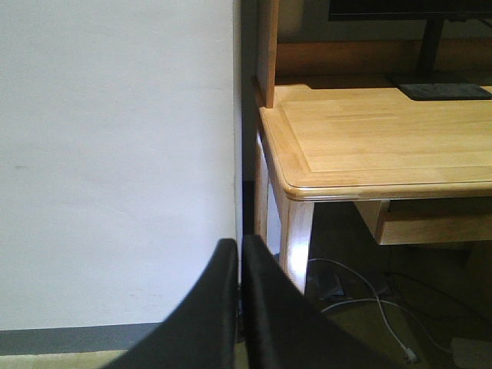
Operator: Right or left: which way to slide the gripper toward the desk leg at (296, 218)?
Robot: Right.
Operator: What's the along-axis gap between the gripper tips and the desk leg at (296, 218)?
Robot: 38.9 cm.
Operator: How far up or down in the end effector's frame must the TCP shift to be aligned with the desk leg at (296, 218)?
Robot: Down 20.1 cm.
